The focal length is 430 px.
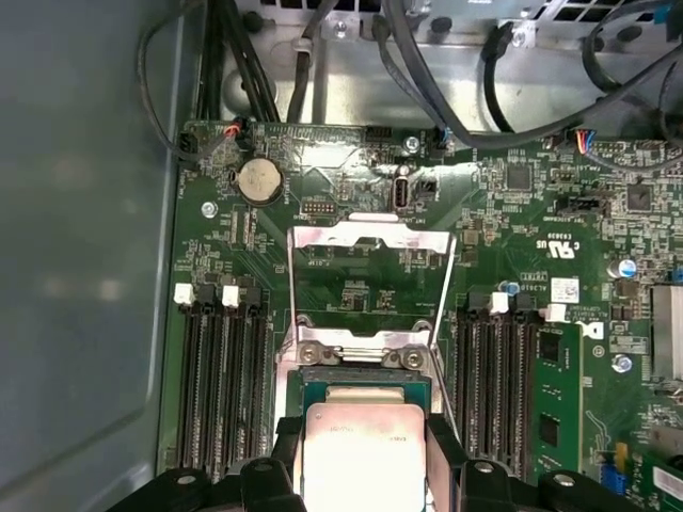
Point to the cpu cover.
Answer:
(368, 238)

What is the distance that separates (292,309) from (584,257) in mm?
138

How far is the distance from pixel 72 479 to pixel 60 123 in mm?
111

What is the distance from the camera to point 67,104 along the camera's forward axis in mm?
124

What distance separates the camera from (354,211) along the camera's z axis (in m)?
0.200

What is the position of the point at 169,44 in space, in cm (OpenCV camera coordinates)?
(-7.6, -9.7, 18.8)

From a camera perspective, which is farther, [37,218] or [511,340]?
[511,340]

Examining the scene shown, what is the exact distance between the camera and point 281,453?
12.2 cm

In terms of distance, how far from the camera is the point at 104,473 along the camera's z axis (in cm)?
15.2

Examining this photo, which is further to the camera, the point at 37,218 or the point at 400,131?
the point at 400,131

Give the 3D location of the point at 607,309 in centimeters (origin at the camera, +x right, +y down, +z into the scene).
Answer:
(12.5, 2.3, 19.6)

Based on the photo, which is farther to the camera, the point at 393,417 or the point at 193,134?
the point at 193,134

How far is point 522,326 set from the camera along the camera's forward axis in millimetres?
190

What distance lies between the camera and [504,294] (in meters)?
0.179

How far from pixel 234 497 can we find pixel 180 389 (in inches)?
3.96

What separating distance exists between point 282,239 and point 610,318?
0.517ft

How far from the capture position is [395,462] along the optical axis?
148 millimetres

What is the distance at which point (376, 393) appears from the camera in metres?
0.155
